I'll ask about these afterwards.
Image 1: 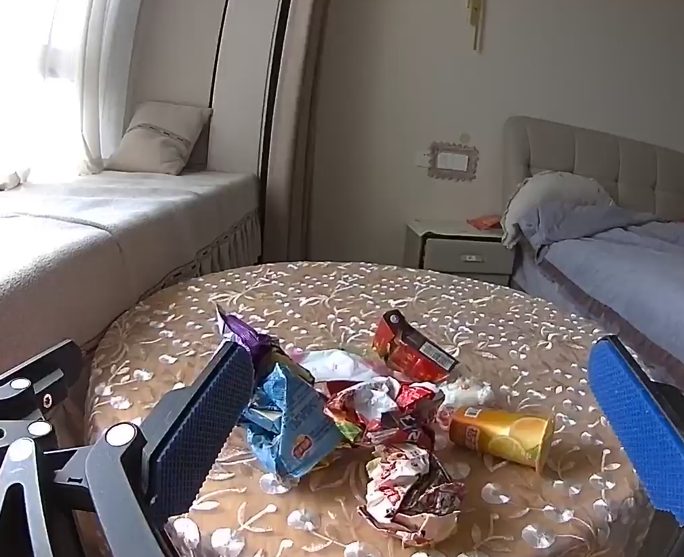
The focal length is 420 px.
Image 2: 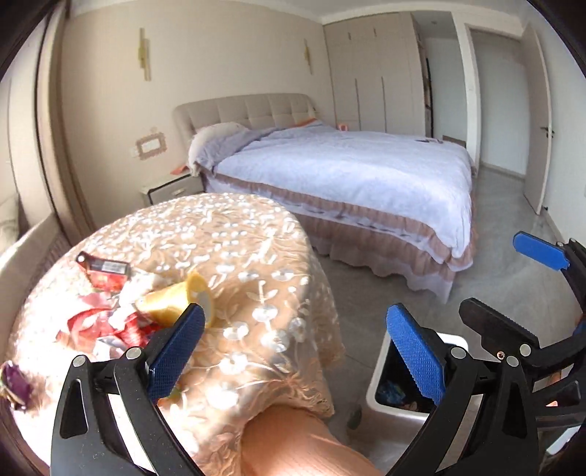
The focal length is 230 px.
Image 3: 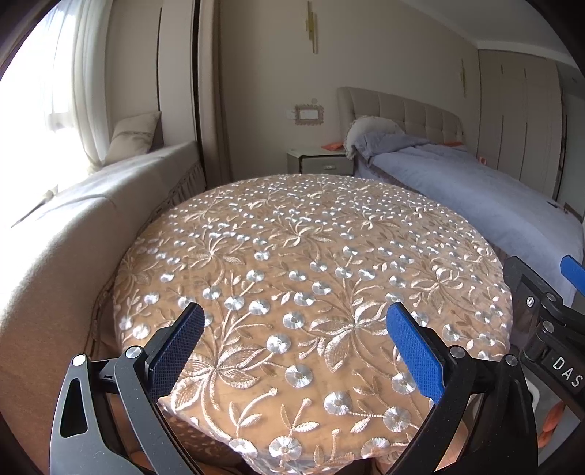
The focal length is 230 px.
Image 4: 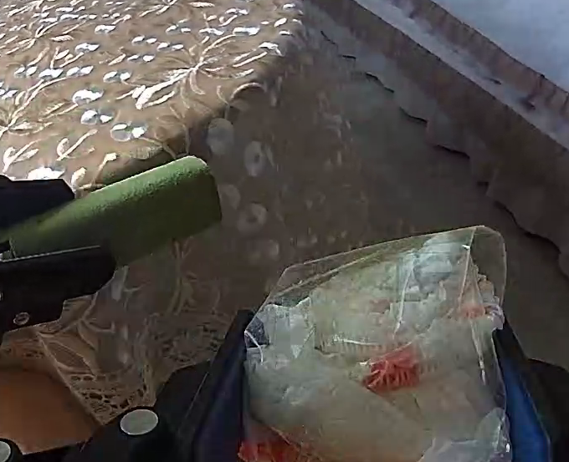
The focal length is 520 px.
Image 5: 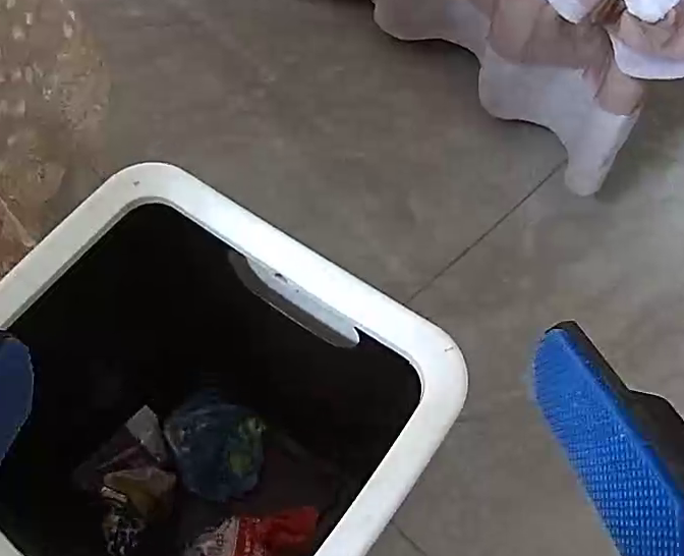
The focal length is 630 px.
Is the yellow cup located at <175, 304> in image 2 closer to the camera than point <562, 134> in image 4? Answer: yes
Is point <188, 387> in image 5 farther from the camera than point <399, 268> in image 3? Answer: yes
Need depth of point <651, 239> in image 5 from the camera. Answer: 0.649 metres
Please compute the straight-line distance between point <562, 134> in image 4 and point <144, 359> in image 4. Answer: 0.694 metres
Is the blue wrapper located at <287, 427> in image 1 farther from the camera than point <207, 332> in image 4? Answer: no
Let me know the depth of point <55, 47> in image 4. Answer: 0.441 metres
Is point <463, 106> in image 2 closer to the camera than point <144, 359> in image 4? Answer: no
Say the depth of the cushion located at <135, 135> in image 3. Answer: 1.036 metres
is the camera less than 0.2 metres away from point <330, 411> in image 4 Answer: yes
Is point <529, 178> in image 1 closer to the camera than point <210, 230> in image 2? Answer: no
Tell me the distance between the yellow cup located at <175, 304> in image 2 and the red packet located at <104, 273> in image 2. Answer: 0.137 metres
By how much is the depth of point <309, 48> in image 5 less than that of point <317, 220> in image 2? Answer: 0.282 metres
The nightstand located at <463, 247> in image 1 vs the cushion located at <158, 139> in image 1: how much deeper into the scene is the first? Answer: 0.317 metres
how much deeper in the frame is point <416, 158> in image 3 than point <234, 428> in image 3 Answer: 1.165 metres
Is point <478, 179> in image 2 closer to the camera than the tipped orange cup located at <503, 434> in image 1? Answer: no
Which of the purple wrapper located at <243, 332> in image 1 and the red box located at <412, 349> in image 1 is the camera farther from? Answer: the red box
